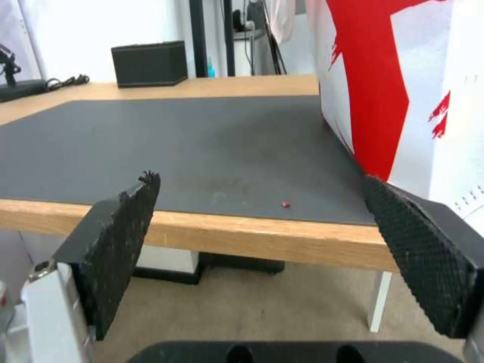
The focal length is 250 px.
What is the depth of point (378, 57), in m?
0.204
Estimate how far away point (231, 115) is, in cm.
50.0
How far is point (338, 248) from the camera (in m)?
0.230
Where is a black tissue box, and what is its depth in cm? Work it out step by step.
Location: (146, 64)
Edges: (115, 68), (186, 62)
Span in the image = √((186 − 115)² + (68 − 62)²) = 71 px
True span ≈ 22.9 cm
Depth = focal length × true span ÷ span in the image = 250 × 22.9 ÷ 71 = 80.6 cm
